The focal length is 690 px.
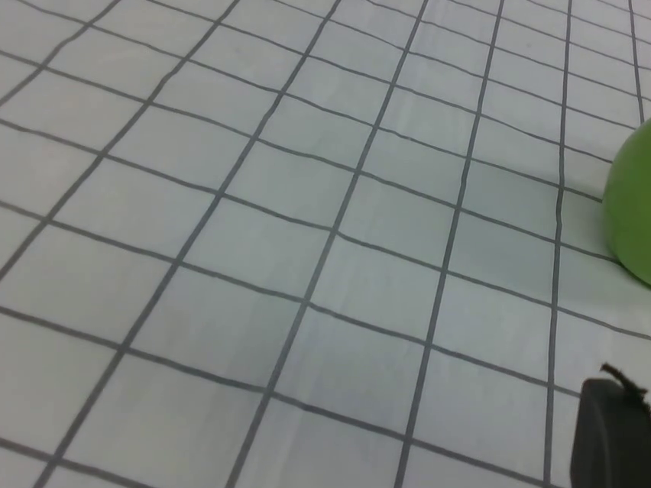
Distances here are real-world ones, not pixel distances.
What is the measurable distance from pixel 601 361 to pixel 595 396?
0.552 ft

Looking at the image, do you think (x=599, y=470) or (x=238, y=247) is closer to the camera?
(x=599, y=470)

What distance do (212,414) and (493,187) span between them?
0.562 ft

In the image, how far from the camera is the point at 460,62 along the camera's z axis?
0.39 meters

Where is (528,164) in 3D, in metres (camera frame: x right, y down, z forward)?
(0.100, -0.039, 0.334)

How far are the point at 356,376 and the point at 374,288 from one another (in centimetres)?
4.0

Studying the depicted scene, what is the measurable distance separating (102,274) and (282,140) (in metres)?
0.10

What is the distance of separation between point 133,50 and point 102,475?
204 mm

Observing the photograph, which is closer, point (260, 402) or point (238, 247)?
point (260, 402)

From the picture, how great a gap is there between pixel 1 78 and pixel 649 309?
0.29 metres

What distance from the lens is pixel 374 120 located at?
333mm

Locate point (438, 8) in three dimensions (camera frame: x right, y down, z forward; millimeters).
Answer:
(69, -145, 424)

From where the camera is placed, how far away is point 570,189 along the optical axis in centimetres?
32.7

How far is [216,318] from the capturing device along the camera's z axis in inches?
9.39

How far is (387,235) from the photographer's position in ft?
0.92

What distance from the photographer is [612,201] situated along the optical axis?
284 mm

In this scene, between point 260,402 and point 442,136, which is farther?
point 442,136

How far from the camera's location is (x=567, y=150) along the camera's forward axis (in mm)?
349

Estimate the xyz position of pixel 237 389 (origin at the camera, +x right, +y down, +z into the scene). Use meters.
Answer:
(-0.028, 0.046, 0.222)

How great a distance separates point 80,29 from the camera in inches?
13.05

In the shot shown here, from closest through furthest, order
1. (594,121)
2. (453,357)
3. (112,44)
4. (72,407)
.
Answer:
(72,407) → (453,357) → (112,44) → (594,121)

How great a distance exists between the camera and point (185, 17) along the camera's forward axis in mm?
356

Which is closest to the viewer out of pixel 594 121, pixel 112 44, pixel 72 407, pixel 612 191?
pixel 72 407
